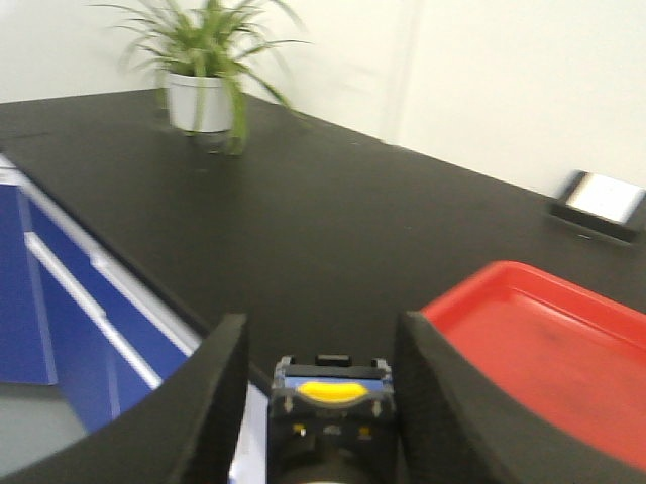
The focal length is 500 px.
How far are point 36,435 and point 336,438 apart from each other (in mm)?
1447

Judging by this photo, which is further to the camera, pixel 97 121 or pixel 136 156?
pixel 97 121

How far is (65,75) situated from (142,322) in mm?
904

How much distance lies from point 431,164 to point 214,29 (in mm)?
568

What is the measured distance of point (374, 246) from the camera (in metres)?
0.76

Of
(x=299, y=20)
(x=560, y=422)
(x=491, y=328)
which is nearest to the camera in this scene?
(x=560, y=422)

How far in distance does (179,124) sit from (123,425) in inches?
47.00

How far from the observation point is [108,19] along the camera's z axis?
136.2 cm

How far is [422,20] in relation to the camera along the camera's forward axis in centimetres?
111.3

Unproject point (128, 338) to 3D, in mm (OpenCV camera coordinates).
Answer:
(-316, 185, 826)

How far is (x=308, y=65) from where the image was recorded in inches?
54.62

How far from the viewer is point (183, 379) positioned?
0.09 m

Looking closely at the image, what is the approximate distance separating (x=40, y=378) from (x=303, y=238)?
3.187ft

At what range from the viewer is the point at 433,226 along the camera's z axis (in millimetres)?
836

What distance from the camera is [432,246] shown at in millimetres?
771

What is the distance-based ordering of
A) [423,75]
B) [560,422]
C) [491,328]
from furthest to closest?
[423,75] → [491,328] → [560,422]

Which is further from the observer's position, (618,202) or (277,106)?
(277,106)

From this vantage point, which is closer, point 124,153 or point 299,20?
point 124,153

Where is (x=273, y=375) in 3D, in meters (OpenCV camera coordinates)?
(-0.049, 0.151, 0.502)

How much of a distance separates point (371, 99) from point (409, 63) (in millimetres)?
144

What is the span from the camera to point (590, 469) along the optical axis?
62mm

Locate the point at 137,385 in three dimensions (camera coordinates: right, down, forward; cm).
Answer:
(-30.7, 26.8, 84.3)

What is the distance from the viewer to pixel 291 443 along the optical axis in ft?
0.34
